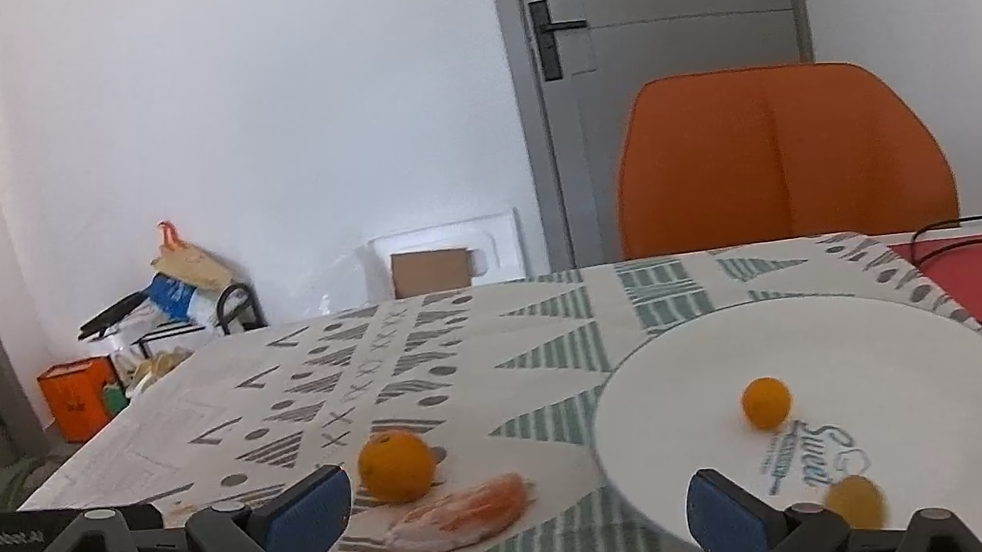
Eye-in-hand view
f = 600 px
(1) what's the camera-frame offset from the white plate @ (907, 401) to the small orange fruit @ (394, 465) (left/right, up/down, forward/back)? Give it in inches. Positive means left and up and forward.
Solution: +9.8, -1.2, +1.3
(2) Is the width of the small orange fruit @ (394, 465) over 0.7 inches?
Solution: Yes
